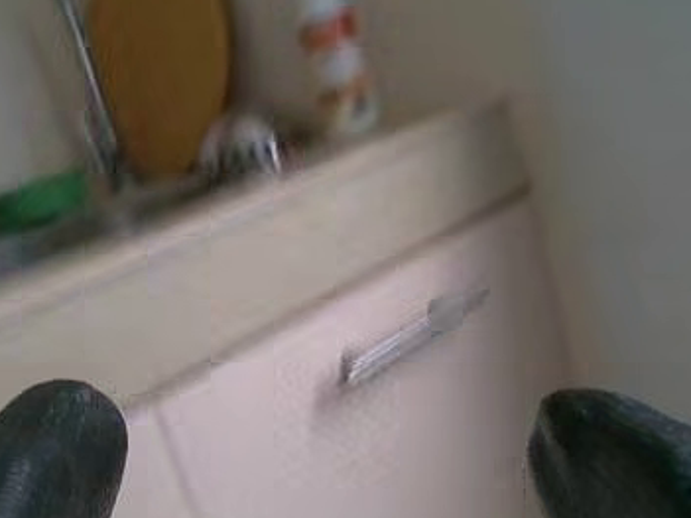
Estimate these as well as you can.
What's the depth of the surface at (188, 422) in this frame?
Looks like 0.498 m.
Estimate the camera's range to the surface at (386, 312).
That's 0.615 m.
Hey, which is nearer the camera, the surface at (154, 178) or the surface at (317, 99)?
The surface at (317, 99) is closest.
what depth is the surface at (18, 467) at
Maybe 0.072 m.
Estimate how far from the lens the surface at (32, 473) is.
Maybe 0.072 m.
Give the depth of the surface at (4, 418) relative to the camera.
Close to 0.085 m.
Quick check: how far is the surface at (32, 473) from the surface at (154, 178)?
~0.956 m
